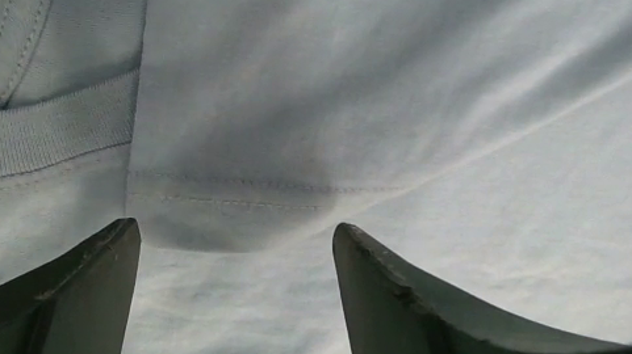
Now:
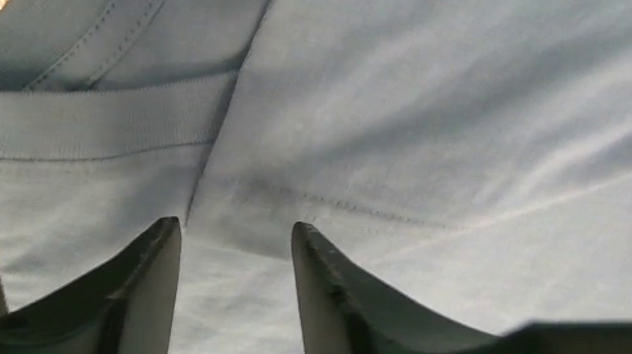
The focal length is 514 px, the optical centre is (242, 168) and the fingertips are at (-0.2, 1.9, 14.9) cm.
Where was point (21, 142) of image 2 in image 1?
out of view
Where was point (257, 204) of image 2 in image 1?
[188, 196]
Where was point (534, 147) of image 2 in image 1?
[459, 95]
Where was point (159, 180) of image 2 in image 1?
[91, 184]
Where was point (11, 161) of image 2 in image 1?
out of view
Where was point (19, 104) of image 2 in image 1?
out of view
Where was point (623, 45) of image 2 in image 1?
out of view
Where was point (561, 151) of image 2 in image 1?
[491, 94]
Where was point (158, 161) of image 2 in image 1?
[85, 167]
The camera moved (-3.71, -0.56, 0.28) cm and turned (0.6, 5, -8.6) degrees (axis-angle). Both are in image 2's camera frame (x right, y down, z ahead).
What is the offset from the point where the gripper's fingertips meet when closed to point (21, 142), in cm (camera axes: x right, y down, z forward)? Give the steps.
Match in image 1: out of view, so can't triangulate
Depth ~ 13.6 cm
Right of the camera = (x - centre x) * depth / focal length = (21 - 242) * 13.6 / 514 = -5.8 cm
Down from the camera = (y - centre y) * depth / focal length = (142 - 168) * 13.6 / 514 = -0.7 cm
From the fingertips = (right, down, depth) - fingertips = (-5.8, -0.7, 13.6) - (-0.2, 1.9, 14.9) = (-5.6, -2.6, -1.3) cm
Is that point where the fingertips would close? no
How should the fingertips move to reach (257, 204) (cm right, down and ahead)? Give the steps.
Match in image 1: (188, 196)
Lens distortion: small
Without the rotation = (188, 196) rotated by (-0.6, -5, 8.6) degrees = (138, 190)
Disparity in x = 138 - 257 = -119 px
Pixels from centre = 138 - 242 = -104 px
Depth = (focal length * move right - pixels from centre * move ahead) / disparity = (514 * (-3.71) - (-104) * 0.28) / (-119) = (-1906.94 - (-29.12)) / (-119) = -1877.82 / (-119) = 15.8 cm
Right of the camera = (x - centre x) * depth / focal length = (257 - 242) * 15.8 / 514 = 0.5 cm
Down from the camera = (y - centre y) * depth / focal length = (204 - 168) * 15.8 / 514 = 1.1 cm
From the fingertips = (right, down, depth) - fingertips = (0.5, 1.1, 15.8) - (-0.2, 1.9, 14.9) = (0.7, -0.8, 0.9) cm
Is that point where the fingertips would close? maybe
